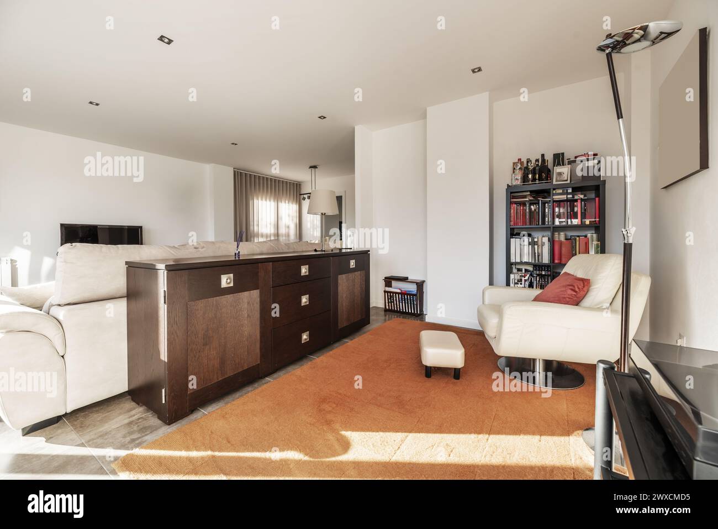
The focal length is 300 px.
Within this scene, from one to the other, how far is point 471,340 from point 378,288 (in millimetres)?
1978

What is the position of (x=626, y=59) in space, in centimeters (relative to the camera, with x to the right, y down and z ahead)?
(255, -194, 289)

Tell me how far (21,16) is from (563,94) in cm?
486

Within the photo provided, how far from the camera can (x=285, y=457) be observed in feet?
4.46

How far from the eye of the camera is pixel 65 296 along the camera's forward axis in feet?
5.56

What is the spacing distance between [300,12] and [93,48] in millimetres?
1844

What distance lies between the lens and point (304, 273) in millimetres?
2564

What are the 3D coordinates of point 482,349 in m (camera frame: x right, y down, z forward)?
(1.14, 0.78, 2.81)

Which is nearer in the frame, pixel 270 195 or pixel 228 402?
pixel 228 402

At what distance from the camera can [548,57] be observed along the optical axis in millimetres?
2832

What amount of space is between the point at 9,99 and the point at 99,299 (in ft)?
11.5

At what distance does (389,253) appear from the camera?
4.73 m

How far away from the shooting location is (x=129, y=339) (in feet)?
6.09

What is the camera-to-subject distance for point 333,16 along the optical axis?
2262mm

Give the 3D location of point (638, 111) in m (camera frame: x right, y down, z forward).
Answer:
(2.54, -1.39, 2.76)

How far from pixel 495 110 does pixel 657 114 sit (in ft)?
5.37

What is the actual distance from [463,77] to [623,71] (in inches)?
62.0

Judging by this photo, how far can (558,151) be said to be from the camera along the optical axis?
134 inches

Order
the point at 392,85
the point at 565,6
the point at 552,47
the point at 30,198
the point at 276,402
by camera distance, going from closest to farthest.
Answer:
the point at 276,402 → the point at 565,6 → the point at 552,47 → the point at 392,85 → the point at 30,198

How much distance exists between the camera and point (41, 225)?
445 cm

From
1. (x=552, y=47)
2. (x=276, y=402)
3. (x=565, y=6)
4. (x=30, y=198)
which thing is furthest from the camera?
(x=30, y=198)

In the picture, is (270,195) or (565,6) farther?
(270,195)
